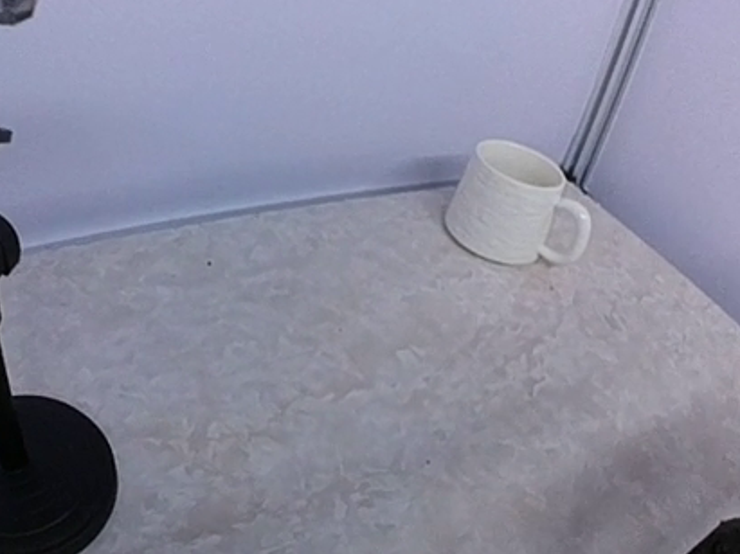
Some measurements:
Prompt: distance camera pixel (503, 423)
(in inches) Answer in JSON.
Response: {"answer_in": 16.9}

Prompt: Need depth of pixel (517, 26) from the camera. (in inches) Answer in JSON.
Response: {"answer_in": 25.4}

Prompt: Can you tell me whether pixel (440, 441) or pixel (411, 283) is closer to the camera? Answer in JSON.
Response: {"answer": "pixel (440, 441)"}

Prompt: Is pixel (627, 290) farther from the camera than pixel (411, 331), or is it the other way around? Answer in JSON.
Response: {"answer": "pixel (627, 290)"}

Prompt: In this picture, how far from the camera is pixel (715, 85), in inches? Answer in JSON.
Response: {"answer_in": 26.1}

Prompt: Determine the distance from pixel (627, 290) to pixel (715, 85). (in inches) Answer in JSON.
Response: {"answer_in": 11.5}

